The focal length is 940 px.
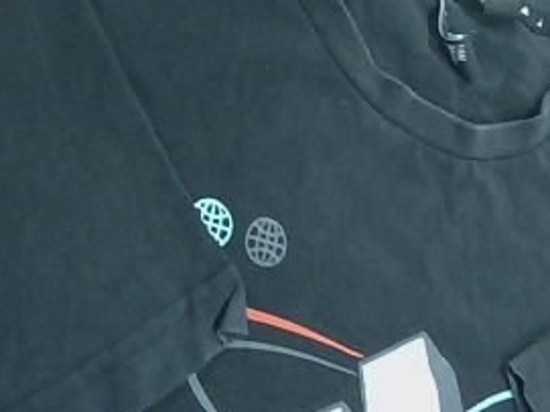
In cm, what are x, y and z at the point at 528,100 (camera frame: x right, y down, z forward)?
(11.8, -4.9, 43.1)

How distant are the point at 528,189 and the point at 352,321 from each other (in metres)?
0.117

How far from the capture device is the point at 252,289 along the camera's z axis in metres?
0.338

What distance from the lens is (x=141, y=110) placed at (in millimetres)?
317

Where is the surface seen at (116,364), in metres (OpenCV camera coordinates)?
(-0.050, 0.050, 0.302)

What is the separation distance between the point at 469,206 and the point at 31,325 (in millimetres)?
194

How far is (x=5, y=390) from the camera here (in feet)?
0.920

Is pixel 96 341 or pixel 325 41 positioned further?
pixel 325 41

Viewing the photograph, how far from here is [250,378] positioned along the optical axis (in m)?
0.332

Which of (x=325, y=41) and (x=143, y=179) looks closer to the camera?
(x=143, y=179)

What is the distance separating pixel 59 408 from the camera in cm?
29.0

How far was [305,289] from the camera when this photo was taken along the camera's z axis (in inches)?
13.72

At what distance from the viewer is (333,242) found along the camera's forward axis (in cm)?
35.8

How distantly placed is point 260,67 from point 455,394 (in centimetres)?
15.4

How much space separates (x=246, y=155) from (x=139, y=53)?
0.172ft

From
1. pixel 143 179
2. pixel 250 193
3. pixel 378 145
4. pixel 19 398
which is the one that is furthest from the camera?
pixel 378 145

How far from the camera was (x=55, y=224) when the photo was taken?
0.974 feet

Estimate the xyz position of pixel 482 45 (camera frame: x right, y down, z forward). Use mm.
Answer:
(92, -71, 415)

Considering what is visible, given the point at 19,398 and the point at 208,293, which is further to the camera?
the point at 208,293

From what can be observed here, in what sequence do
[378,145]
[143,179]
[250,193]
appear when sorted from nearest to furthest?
[143,179] → [250,193] → [378,145]

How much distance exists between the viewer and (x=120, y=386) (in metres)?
0.302

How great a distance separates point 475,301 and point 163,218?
14.8 cm

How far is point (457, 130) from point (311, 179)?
0.253ft
